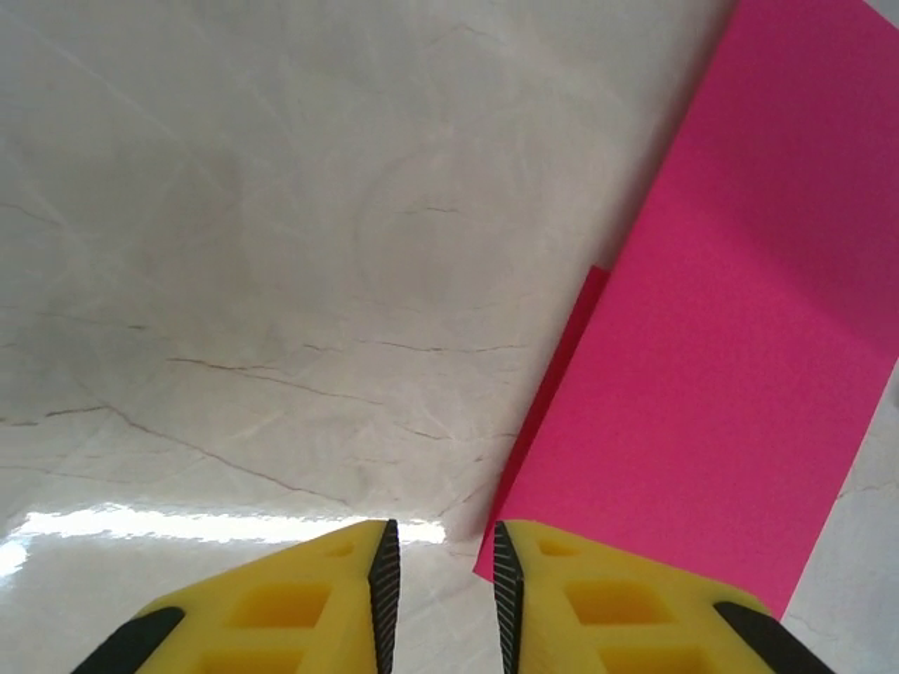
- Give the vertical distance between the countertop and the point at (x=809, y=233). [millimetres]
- About 16 millimeters
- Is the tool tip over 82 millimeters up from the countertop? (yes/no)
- No
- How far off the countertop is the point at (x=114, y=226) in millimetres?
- About 0 millimeters
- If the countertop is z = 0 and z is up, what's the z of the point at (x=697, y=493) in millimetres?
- About 17 millimeters
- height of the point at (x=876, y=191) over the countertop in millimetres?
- About 20 millimeters
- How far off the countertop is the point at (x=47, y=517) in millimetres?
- About 0 millimeters
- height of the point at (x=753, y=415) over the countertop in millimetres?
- About 18 millimeters
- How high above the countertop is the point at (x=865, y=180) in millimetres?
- About 19 millimeters
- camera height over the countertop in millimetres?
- About 123 millimeters
